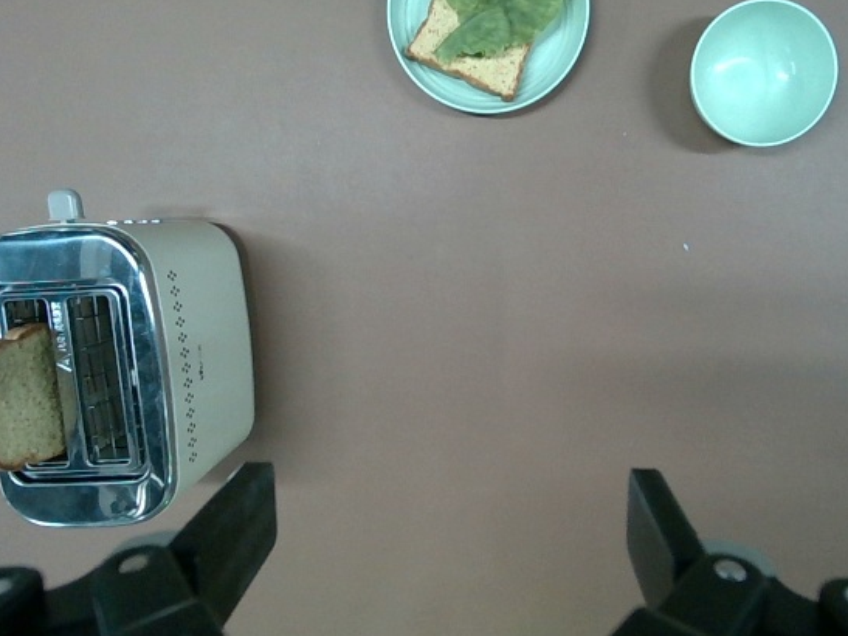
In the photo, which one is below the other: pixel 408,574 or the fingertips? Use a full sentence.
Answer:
In the photo, pixel 408,574 is below the fingertips.
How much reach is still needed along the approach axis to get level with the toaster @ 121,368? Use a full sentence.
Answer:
Along the tool axis, the toaster @ 121,368 sits beyond the tool tip by 12.4 in.
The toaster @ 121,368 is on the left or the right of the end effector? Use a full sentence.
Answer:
With the gripper as reference, the toaster @ 121,368 sits to the left.
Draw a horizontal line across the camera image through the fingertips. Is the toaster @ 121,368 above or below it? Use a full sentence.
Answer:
In the camera image, the toaster @ 121,368 is above the fingertips.
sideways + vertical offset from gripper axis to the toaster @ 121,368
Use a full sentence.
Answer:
To center the toaster @ 121,368 on the tool axis, the gripper moves 11.4 in to the left and 1.7 in down.
